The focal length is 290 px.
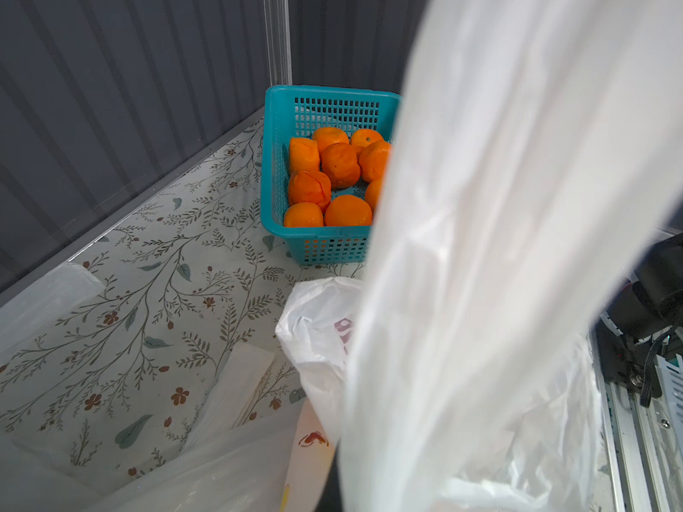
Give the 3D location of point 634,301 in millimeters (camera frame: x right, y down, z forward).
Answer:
(401, 59, 362)

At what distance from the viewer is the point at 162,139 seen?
1.676 feet

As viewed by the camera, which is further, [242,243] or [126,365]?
[242,243]

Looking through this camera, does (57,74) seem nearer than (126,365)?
No

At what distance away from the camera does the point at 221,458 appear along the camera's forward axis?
274 mm

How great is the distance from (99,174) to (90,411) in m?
0.307

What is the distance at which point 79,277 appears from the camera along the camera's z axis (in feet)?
1.188

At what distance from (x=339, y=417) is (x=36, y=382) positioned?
1.272ft

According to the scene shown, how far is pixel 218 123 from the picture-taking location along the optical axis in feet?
2.003

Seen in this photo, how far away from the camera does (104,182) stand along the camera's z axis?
45.4 cm

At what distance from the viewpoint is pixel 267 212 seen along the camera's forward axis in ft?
1.120

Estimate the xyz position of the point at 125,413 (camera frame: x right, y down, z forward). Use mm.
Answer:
(-216, 149, 305)

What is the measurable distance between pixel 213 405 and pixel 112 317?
0.548 ft

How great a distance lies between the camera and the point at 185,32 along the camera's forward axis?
0.478 meters

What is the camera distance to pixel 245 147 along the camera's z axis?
58.6 centimetres

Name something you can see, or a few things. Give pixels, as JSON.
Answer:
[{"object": "teal basket", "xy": [281, 116]}]

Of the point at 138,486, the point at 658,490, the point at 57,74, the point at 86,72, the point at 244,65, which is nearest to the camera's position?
the point at 138,486

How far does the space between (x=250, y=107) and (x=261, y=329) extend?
523 mm
